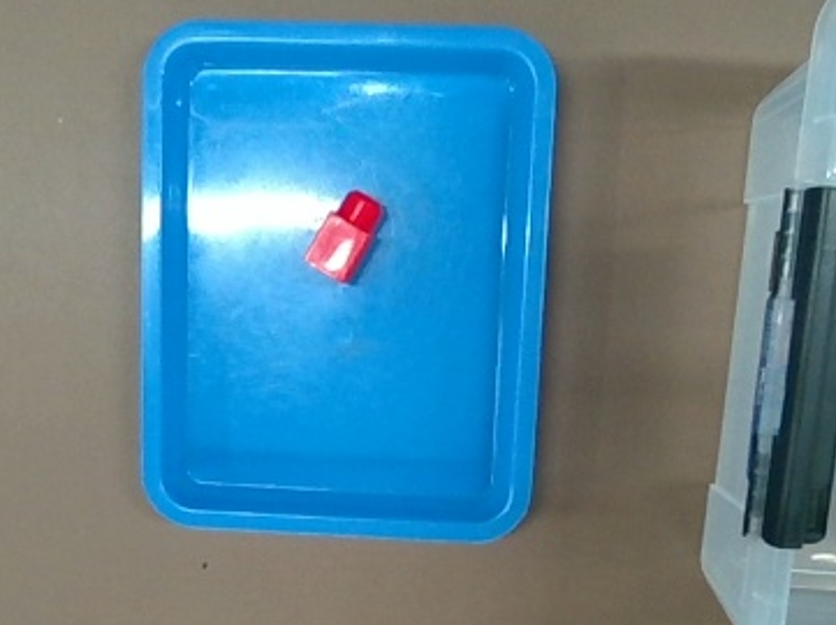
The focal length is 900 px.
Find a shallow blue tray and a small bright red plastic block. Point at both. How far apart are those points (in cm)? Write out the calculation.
Shallow blue tray: pixel (364, 406), depth ≈ 62.6 cm
Small bright red plastic block: pixel (339, 248), depth ≈ 58.0 cm
Gap in the image plane ≈ 10.3 cm
Depth gap = 62.6 - 58.0 = 4.6 cm
Straight-line distance = √(gap in the image plane² + depth gap²) = √(10.3² + 4.6²) = 11.3 cm
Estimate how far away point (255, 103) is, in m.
0.598
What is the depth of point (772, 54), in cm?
57.7
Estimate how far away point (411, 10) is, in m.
0.585
